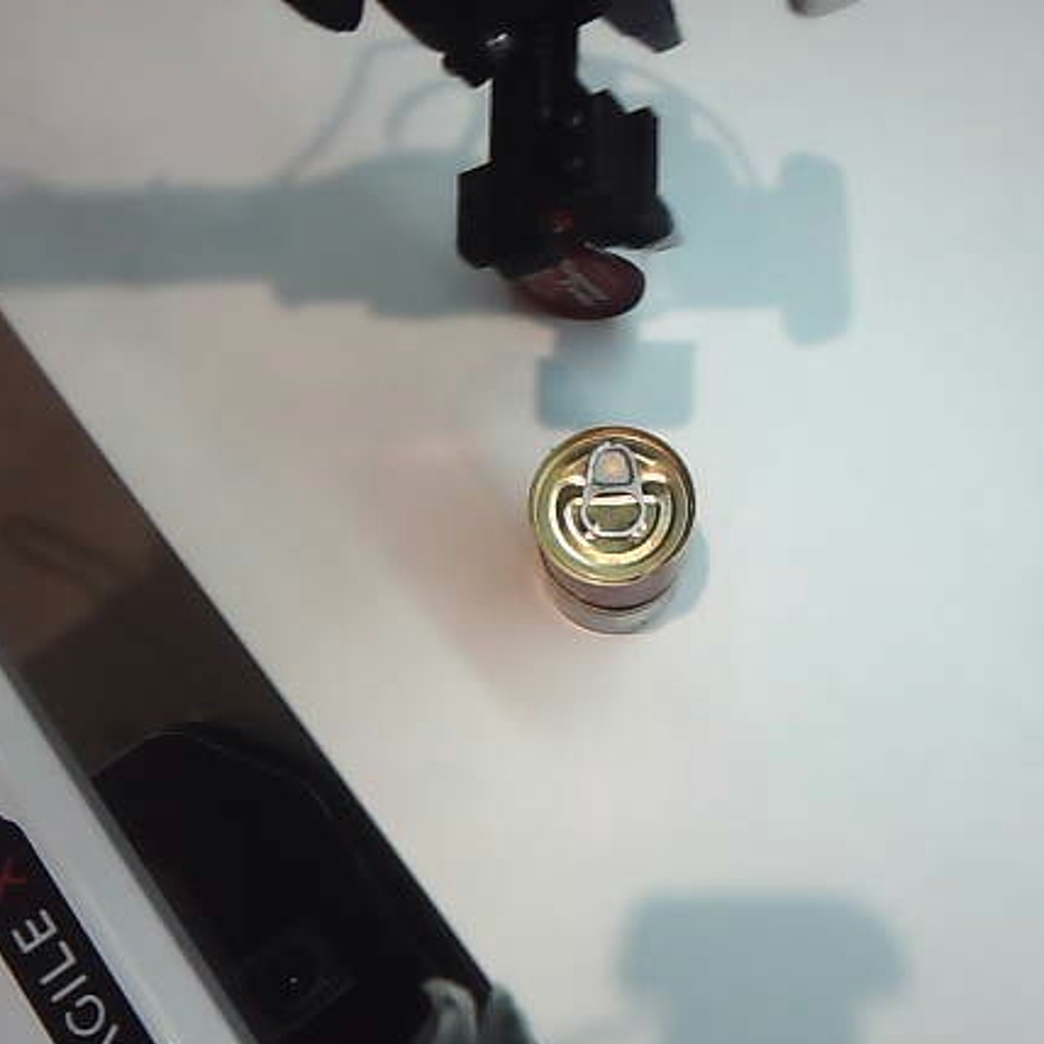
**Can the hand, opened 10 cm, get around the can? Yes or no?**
Yes.

